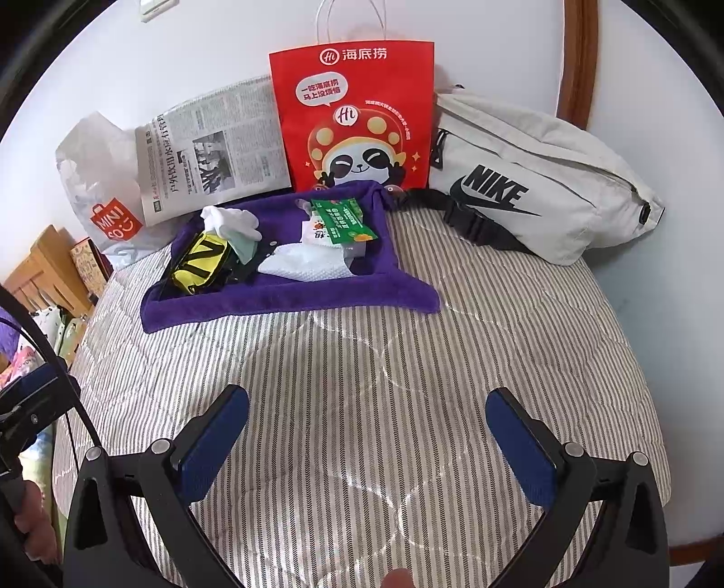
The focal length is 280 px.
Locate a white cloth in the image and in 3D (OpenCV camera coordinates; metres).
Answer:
(233, 224), at (-0.178, -0.111, 0.328)

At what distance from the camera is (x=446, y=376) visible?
0.847 ft

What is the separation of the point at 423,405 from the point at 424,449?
44 mm

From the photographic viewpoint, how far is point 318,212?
0.356m

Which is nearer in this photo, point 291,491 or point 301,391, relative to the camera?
point 291,491

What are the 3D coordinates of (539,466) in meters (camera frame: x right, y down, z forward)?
(0.052, 0.048, 0.062)

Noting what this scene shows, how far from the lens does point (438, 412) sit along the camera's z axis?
23.9cm

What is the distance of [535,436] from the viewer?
0.070 meters

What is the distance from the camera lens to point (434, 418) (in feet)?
0.775

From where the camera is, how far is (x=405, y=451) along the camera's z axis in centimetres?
21.8

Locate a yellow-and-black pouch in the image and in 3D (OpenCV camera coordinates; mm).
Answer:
(199,263), at (-234, -62, 334)

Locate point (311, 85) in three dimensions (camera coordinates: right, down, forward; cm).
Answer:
(-7.9, -31.3, 29.4)

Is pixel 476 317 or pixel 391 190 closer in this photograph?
pixel 476 317

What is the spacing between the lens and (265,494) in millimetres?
195

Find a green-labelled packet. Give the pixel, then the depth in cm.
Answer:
(344, 222), 34.6 cm

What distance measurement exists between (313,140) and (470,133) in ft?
0.774

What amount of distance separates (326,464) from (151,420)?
0.219 metres

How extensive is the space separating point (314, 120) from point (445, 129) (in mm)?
196

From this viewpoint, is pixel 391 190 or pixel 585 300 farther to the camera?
pixel 391 190

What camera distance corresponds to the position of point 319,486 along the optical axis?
20.2 cm

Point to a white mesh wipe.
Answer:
[308, 265]
